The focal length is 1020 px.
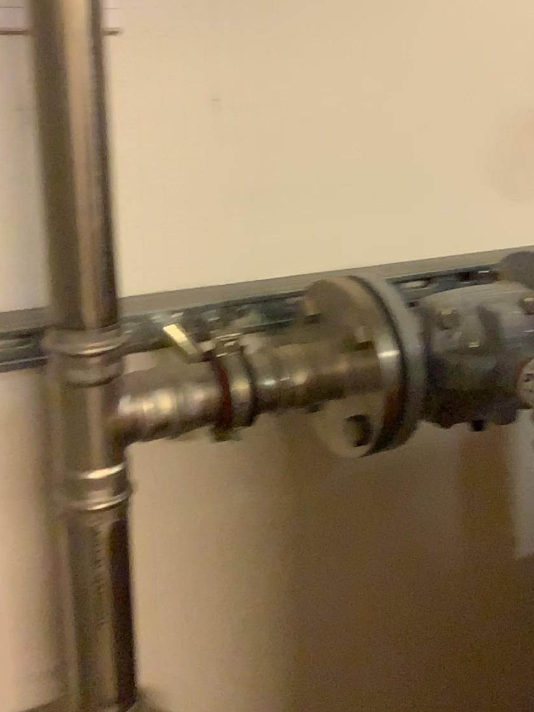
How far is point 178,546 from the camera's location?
3.67 ft

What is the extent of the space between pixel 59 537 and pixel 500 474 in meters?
0.57

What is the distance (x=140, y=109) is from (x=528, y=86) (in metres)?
0.47

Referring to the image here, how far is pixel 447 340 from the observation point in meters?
0.90

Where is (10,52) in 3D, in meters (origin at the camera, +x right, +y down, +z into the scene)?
(-0.22, -0.26, 0.89)

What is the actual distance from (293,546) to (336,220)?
378 mm

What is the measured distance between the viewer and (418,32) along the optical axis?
1074 mm

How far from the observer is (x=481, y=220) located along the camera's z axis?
1.17m

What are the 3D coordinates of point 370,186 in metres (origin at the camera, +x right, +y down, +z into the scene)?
(0.11, -0.18, 1.10)

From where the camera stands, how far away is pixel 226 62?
0.99 metres

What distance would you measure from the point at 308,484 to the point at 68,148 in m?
0.54

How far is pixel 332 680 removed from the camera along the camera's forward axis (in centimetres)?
127

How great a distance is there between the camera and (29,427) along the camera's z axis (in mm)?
1005

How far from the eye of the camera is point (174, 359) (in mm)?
846

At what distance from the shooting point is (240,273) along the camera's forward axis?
41.7 inches

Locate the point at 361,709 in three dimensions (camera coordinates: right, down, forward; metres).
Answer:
(0.12, 0.44, 1.31)

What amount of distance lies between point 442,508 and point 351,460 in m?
0.18
